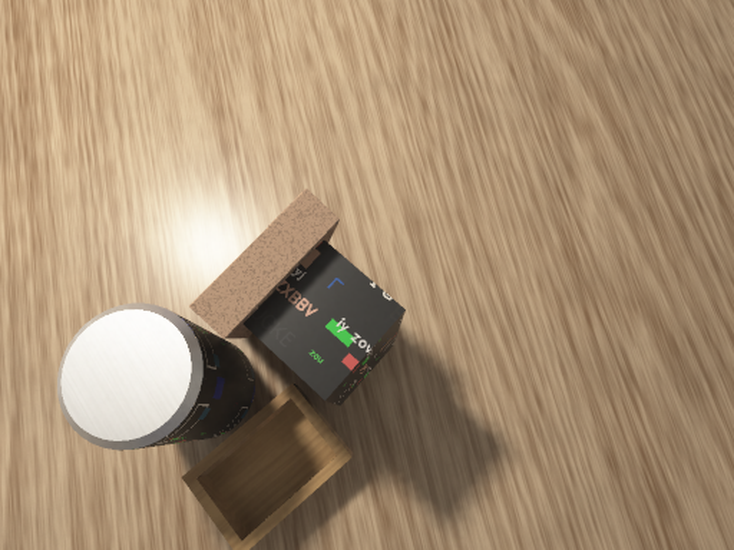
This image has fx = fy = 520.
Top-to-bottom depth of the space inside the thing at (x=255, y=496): 0.02 m
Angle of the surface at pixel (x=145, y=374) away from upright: 90°
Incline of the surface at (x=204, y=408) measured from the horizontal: 90°
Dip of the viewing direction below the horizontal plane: 75°
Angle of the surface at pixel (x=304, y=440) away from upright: 90°
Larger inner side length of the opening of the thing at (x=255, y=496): 0.07 m
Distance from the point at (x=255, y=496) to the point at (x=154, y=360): 0.14 m
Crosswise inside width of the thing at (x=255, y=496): 0.04 m
